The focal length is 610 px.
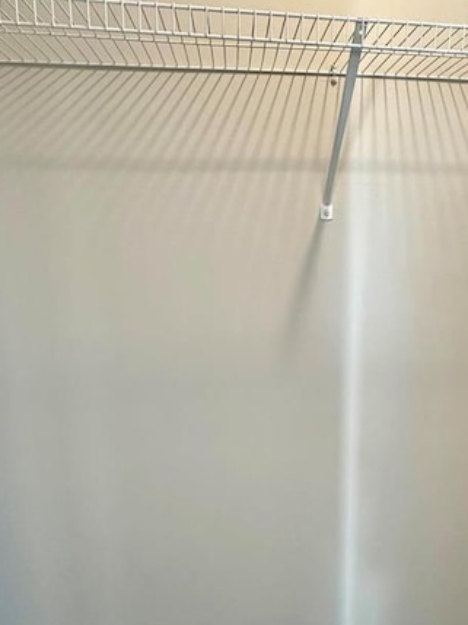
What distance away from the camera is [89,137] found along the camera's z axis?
1.34m

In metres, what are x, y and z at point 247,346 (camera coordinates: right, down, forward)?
(0.04, 0.08, 1.44)

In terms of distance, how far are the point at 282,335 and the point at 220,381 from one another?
0.60 feet

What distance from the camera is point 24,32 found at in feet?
4.21

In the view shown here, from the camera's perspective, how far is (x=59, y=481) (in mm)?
1474

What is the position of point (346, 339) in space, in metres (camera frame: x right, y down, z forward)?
(0.28, 0.07, 1.45)

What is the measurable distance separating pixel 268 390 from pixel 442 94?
80cm

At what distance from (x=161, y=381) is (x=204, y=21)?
79cm

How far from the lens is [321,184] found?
1.37m

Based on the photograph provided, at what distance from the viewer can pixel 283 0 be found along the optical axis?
129 centimetres

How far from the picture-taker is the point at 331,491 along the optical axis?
1527mm

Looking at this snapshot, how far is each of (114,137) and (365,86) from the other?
56 centimetres

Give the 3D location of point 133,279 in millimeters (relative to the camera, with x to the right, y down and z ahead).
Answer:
(-217, -72, 1396)

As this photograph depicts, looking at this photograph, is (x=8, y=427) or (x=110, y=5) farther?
(x=8, y=427)

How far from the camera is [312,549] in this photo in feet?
5.10

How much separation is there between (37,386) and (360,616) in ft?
3.40

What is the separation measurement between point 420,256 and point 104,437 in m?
0.86

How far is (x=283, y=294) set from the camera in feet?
4.67

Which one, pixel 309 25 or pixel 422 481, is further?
pixel 422 481

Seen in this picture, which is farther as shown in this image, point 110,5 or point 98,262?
point 98,262

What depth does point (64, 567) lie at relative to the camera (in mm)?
1514
